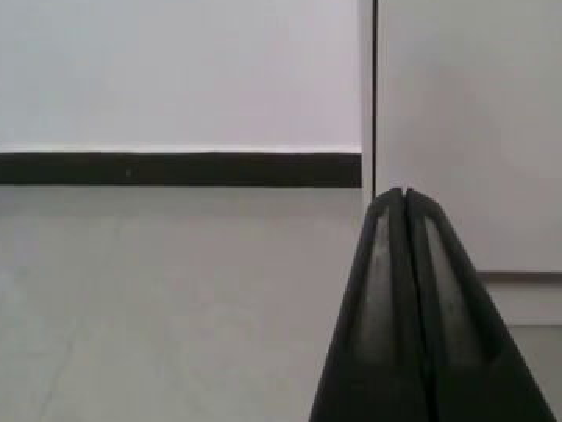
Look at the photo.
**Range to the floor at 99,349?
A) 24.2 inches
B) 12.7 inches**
A)

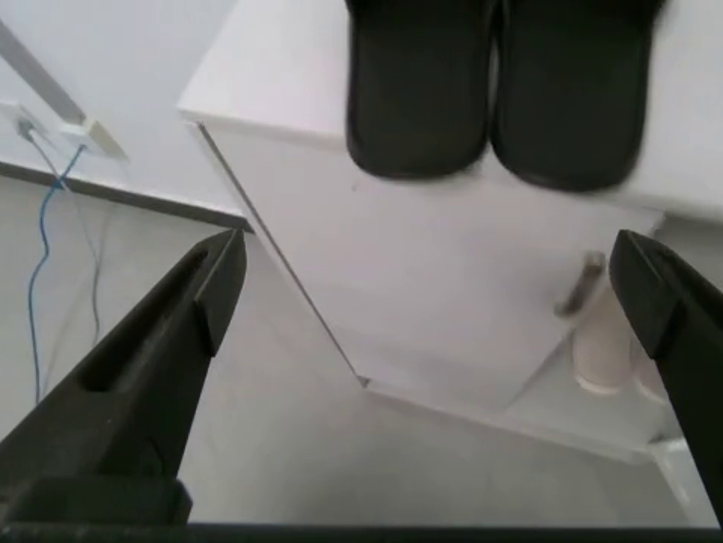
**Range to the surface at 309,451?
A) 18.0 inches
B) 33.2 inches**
B)

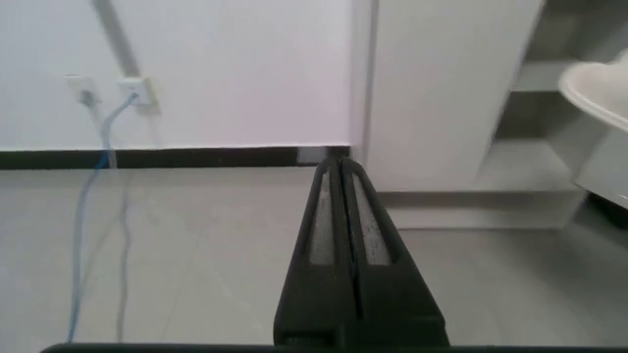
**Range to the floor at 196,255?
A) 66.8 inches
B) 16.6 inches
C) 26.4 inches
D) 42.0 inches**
C)

